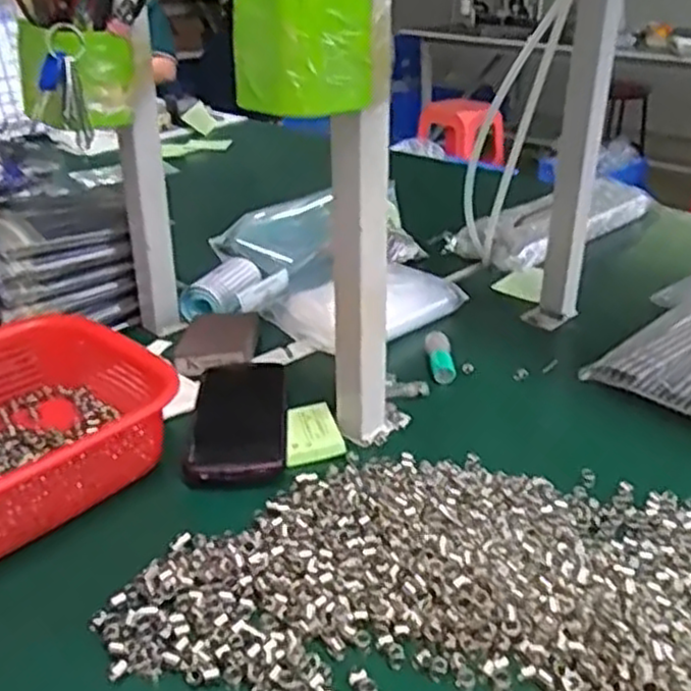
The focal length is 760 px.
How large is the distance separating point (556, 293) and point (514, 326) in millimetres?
98

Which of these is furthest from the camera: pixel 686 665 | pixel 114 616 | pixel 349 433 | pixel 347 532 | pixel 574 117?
pixel 574 117

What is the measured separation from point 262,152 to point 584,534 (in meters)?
1.409

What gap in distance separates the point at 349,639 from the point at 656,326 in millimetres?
517

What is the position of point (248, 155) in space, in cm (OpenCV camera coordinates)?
(-22.6, -44.2, 176.3)

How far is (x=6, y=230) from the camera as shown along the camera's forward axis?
0.750m

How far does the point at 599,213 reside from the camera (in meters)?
1.112

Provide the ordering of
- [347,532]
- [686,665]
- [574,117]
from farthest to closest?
[574,117] > [347,532] > [686,665]

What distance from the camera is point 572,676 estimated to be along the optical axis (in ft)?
1.407

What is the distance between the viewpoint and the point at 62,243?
2.509ft

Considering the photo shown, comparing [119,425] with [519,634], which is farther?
[119,425]

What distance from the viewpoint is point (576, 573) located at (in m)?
0.485

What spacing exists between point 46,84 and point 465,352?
56.4 cm

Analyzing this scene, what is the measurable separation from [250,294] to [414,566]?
0.434m

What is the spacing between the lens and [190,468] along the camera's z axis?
0.594 m

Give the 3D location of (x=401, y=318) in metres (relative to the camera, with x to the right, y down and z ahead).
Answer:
(0.059, -0.029, 0.802)

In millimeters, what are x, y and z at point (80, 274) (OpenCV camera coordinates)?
(-274, -73, 792)

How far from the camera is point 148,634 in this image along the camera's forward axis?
1.517 ft

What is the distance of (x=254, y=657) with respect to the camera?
44.7cm

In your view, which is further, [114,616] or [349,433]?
[349,433]

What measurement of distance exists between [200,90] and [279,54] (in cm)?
154.3

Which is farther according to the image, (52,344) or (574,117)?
(574,117)

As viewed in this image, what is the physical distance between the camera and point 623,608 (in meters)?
0.455
